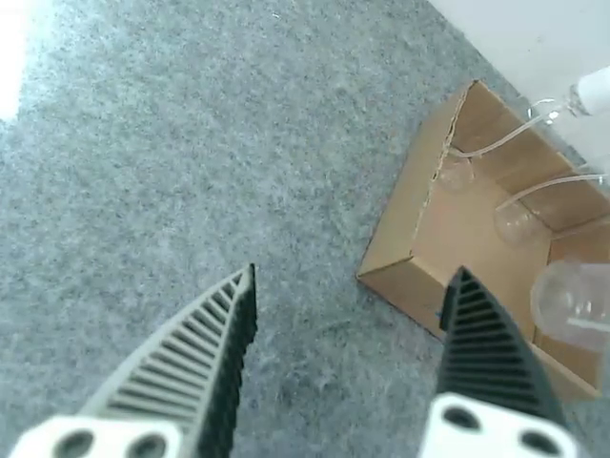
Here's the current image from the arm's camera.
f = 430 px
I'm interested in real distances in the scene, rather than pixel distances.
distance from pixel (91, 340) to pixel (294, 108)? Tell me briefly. Estimated: 18.4 cm.
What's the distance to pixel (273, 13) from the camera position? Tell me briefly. Maybe 30.8 cm.
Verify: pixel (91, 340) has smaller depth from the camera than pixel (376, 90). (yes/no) Yes.
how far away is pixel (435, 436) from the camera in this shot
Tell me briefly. It's about 7.1 cm away.
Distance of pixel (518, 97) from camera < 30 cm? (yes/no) No.
